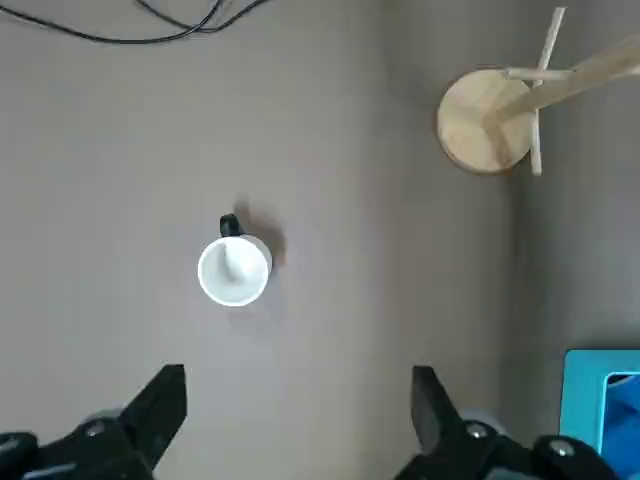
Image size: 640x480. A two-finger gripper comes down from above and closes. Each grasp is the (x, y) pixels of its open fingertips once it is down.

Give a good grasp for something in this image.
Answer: [[245, 252], [257, 229]]

